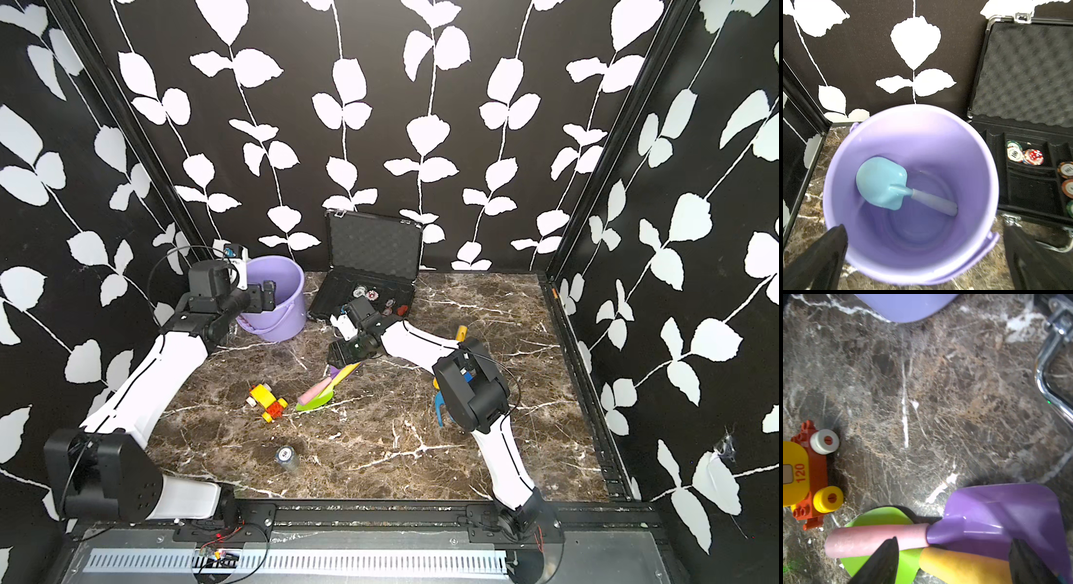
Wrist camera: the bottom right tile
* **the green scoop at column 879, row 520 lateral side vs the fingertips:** left
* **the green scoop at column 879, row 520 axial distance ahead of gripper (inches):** 2.6
